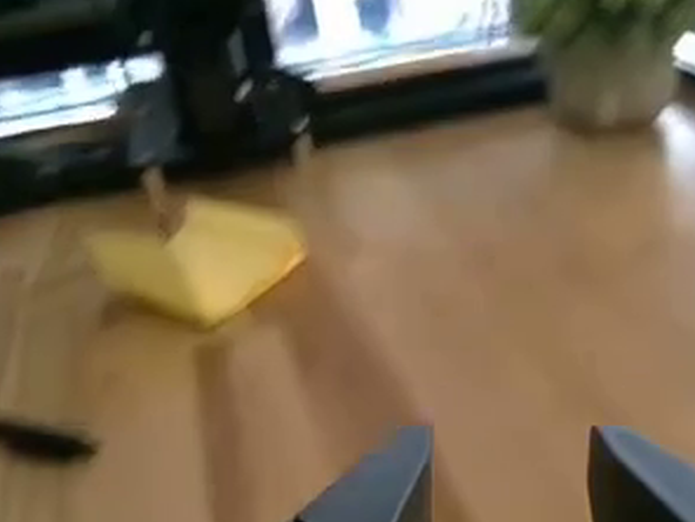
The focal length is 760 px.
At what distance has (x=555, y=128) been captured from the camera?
55.4 cm

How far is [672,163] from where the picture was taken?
478 millimetres

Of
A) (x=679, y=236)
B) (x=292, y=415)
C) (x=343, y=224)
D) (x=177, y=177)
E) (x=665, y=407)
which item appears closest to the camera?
(x=665, y=407)

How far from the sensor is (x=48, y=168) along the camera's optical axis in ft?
1.836

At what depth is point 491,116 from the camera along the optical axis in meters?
0.589

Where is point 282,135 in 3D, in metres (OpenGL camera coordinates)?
(-0.043, 0.088, -0.559)

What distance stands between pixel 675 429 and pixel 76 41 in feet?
2.405

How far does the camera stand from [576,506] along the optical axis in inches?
10.05

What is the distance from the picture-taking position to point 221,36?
21.25 inches

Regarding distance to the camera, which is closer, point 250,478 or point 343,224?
point 250,478

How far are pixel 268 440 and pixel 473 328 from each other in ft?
0.363

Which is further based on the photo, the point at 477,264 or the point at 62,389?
the point at 477,264

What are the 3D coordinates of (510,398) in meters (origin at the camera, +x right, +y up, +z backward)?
(0.069, -0.057, -0.311)

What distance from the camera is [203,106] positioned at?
0.554 metres

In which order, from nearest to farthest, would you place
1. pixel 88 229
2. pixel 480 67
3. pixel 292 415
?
1. pixel 292 415
2. pixel 88 229
3. pixel 480 67

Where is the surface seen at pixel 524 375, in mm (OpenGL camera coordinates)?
(77, -49, -322)

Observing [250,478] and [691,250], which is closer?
[250,478]

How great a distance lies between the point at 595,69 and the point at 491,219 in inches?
5.64

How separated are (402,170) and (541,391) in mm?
248

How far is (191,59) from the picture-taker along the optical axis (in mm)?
541

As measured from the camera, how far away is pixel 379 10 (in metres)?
3.251

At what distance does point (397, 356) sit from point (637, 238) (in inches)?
6.18

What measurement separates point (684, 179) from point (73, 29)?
0.625 m
